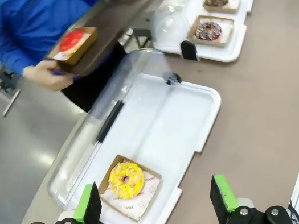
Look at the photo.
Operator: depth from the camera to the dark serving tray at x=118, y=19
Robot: approximately 22.9 inches
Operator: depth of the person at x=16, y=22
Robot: approximately 21.5 inches
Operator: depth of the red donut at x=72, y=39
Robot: approximately 21.8 inches
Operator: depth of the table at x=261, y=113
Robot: approximately 19.2 inches
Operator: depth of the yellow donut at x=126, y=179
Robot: approximately 20.2 inches
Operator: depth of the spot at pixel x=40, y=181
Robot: approximately 70.5 inches
